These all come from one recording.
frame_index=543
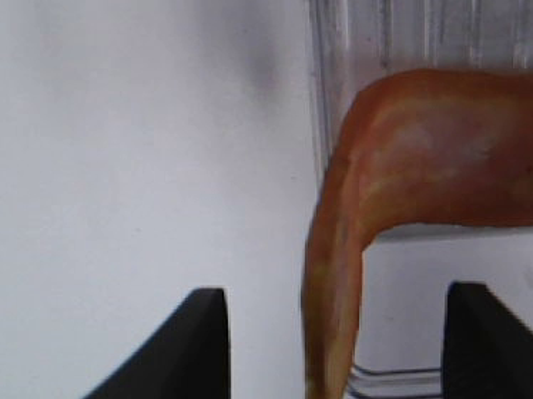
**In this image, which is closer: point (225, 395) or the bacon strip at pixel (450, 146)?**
point (225, 395)

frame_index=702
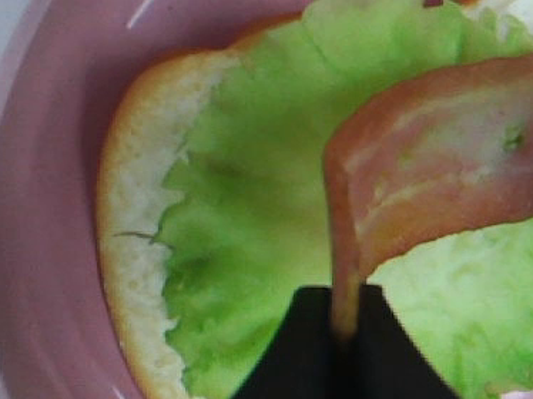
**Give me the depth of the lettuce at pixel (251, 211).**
15.5 centimeters

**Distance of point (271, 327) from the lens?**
16.4 centimeters

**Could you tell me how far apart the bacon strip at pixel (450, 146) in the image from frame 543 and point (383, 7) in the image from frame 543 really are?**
3.8 centimeters

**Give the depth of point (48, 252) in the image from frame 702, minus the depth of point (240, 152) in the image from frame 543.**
-2.6 centimeters

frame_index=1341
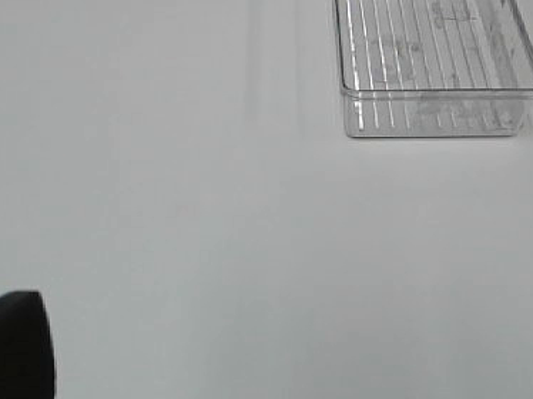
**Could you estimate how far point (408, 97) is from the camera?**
44.6 centimeters

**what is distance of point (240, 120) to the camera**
48.8 centimeters

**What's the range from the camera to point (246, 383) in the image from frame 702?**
8.9 centimeters

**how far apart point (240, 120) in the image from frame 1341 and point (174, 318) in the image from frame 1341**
15.2 centimeters

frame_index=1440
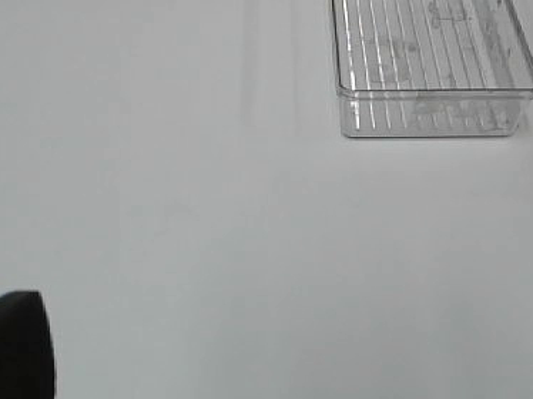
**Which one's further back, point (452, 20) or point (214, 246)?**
point (452, 20)

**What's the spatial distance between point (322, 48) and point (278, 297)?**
21.6 centimeters

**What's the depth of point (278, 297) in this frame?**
40.4 centimeters

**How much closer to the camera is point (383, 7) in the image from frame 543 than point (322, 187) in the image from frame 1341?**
28.7 centimeters

